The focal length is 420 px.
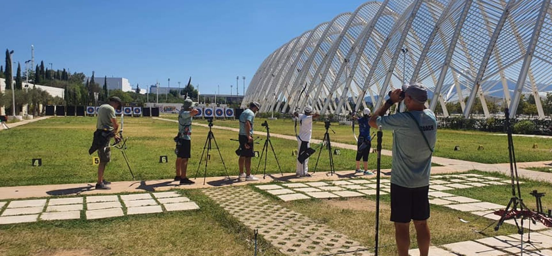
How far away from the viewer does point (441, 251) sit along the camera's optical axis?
4.91 meters

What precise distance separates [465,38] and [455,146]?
2785 cm

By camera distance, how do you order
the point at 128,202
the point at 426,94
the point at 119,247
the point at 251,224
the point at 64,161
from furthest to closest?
the point at 64,161 > the point at 128,202 > the point at 251,224 > the point at 119,247 > the point at 426,94

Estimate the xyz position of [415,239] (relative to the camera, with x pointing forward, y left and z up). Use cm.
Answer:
(546, -182, -146)

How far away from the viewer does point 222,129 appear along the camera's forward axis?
34969mm

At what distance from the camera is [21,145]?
18.0 metres

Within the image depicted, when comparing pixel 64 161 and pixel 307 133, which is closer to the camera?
pixel 307 133

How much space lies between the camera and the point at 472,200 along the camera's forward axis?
7906mm

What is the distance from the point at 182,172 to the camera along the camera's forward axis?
9203 millimetres

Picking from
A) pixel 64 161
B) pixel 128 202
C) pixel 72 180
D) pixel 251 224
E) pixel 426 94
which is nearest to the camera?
pixel 426 94

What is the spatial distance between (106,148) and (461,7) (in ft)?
135

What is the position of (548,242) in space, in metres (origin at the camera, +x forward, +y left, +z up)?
(5.33, -3.49, -1.47)

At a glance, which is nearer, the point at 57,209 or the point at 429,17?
the point at 57,209

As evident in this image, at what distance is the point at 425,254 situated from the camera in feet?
14.0

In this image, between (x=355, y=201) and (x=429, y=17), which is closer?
(x=355, y=201)

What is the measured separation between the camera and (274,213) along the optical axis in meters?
6.64

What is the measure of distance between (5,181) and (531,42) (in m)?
35.0

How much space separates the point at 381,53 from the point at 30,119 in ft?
149

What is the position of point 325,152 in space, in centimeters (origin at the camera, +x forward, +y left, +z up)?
(1669, -200, -98)

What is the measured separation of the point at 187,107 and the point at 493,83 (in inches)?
1605

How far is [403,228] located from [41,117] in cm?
7264

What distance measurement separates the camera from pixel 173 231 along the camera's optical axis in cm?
559

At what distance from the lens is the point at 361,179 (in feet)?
34.1
